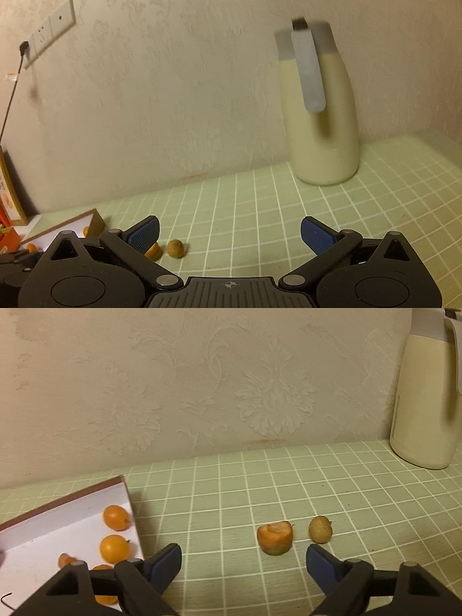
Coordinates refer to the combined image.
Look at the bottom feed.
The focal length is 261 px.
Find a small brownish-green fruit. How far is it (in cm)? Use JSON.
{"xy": [320, 529], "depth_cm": 25.5}
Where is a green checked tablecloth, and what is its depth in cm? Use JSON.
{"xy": [373, 501], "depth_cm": 31.5}
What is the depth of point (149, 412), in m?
0.407
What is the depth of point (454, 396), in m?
0.280
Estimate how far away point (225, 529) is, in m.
0.295
